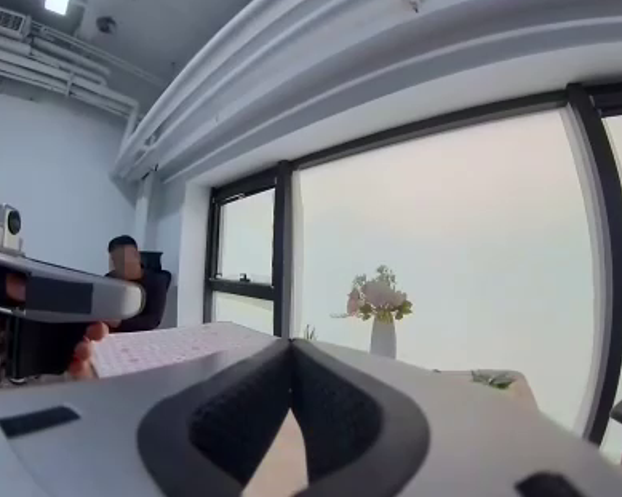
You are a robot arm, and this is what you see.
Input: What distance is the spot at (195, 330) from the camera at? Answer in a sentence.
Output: The estimated depth of the spot at (195, 330) from the camera is 111.9 centimeters.
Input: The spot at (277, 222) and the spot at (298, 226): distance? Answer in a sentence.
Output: The 3D distance between the spot at (277, 222) and the spot at (298, 226) comes to 14.0 centimeters.
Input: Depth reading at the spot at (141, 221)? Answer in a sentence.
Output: The depth of the spot at (141, 221) is 216.0 centimeters.
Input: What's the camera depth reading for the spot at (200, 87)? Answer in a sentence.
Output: The range from the camera to the spot at (200, 87) is 116.0 centimeters.
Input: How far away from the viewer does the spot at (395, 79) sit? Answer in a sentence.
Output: The depth at the spot at (395, 79) is 88.0 centimeters.
